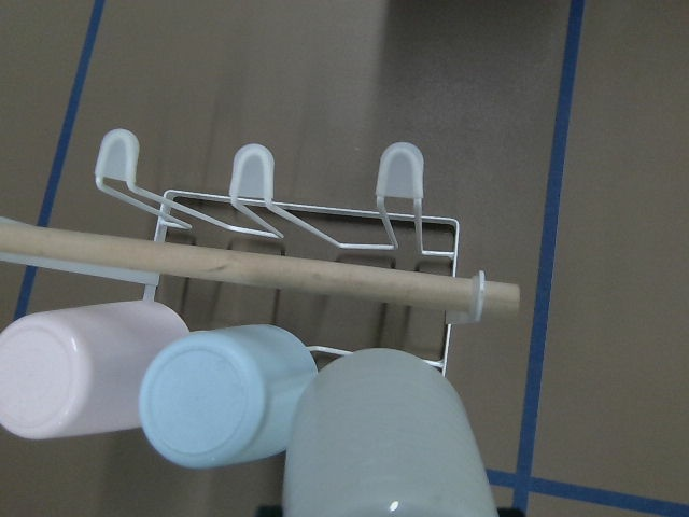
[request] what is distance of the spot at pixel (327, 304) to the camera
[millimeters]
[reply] Roughly 372 millimeters
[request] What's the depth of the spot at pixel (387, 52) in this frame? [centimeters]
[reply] Roughly 39.9 centimeters
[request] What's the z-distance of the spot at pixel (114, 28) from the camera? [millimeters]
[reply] Roughly 431 millimeters
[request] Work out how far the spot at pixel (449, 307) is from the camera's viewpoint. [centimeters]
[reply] Roughly 19.5 centimeters
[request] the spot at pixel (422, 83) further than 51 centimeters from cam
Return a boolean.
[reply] False
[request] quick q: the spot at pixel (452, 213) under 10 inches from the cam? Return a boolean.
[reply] False
